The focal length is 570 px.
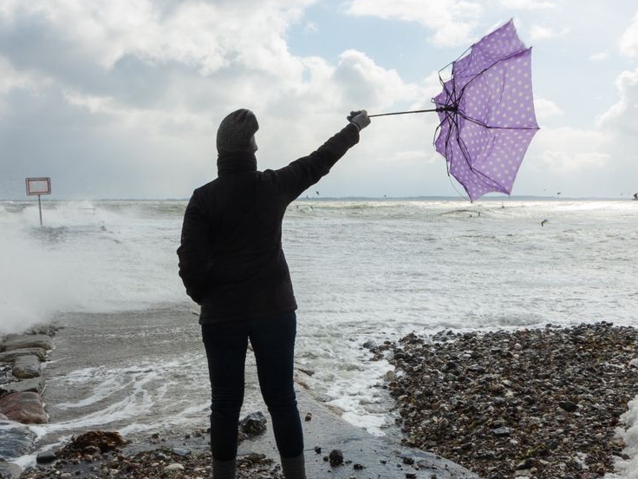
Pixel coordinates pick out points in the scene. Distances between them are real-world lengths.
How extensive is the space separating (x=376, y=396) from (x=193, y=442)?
211 cm

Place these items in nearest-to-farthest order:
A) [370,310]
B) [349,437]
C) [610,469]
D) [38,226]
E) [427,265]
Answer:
[610,469]
[349,437]
[370,310]
[427,265]
[38,226]

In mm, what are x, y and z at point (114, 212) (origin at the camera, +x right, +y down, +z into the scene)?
(-17790, -2380, 48493)

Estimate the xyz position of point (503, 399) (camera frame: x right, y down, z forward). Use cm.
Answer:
(163, 142, 511)

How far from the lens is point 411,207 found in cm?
6699

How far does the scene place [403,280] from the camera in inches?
510

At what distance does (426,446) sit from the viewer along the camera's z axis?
14.5 feet

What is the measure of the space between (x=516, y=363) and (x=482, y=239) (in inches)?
757

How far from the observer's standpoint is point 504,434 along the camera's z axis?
4442 mm

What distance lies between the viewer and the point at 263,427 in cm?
467

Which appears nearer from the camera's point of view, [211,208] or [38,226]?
[211,208]

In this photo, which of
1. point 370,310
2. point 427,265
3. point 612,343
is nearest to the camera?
point 612,343

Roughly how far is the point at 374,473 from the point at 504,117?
8.95 feet

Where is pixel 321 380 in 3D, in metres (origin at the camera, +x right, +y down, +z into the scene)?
(0.02, 1.57, 6.30)

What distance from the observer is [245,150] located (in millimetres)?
3086

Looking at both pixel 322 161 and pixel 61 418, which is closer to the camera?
pixel 322 161

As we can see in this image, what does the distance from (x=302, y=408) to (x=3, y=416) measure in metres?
2.66

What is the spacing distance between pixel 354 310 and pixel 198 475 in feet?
20.9

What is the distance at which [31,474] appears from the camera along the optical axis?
146 inches

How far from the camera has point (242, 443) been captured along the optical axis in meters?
4.37

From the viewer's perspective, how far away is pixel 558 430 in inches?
175

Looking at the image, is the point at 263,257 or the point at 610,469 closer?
the point at 263,257

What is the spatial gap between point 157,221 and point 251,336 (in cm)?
3536
